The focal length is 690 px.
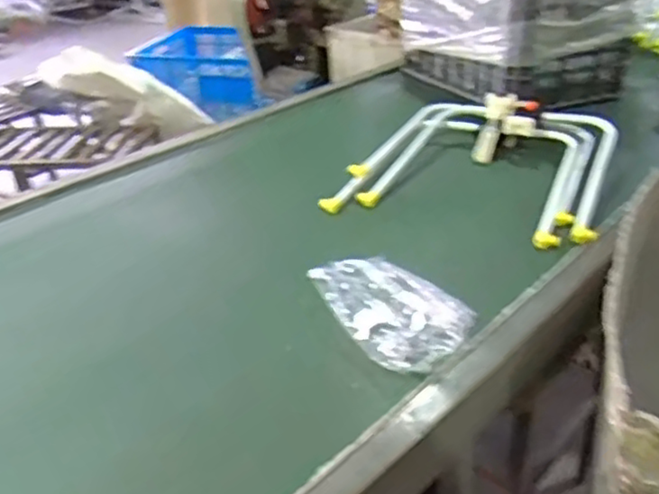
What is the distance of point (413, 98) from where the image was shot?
2.221m

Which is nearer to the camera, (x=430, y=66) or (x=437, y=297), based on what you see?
(x=437, y=297)

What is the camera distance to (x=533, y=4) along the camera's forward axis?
1.763 m

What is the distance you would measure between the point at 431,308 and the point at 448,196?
0.711m

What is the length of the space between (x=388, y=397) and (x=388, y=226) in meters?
0.797

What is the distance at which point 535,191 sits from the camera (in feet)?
5.287

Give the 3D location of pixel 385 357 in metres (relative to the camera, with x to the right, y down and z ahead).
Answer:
(0.080, 0.157, 0.978)

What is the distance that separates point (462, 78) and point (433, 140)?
1.587 feet

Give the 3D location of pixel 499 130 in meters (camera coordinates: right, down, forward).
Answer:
(0.423, -0.289, 1.696)

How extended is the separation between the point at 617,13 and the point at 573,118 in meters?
0.415

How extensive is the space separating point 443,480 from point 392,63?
6.148 feet

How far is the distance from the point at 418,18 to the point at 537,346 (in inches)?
53.85

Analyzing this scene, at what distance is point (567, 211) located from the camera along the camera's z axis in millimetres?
1350

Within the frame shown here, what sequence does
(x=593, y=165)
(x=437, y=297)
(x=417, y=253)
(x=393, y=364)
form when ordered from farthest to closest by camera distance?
(x=417, y=253), (x=593, y=165), (x=437, y=297), (x=393, y=364)

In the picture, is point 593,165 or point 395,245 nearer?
point 593,165

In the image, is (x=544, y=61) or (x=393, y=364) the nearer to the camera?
(x=393, y=364)

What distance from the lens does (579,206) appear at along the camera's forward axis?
138.0cm

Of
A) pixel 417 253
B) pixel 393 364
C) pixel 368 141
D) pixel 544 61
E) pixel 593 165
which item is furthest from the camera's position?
pixel 368 141

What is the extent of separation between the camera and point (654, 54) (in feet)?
7.841

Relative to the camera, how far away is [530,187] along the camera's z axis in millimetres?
1612

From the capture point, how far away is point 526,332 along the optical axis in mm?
1105

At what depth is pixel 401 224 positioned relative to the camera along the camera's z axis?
5.580ft

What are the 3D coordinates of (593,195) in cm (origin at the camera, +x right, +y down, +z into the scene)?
(53.5, -10.5, 137.6)
